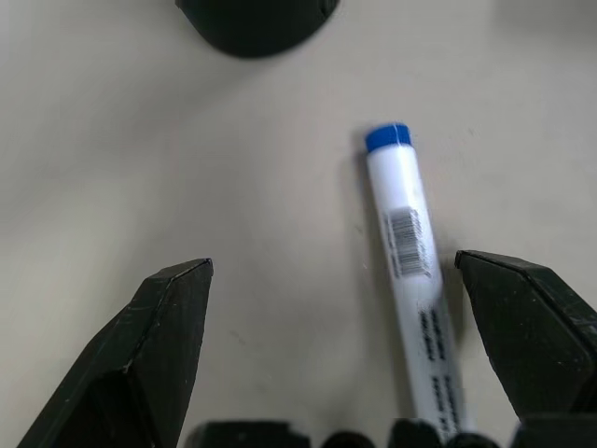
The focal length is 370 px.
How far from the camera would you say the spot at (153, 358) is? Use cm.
6.5
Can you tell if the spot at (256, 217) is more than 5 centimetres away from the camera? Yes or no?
yes
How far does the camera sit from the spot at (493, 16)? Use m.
0.120
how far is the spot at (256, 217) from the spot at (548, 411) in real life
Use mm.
89
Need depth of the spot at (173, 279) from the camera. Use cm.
7.7
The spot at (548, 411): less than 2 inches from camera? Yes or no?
no
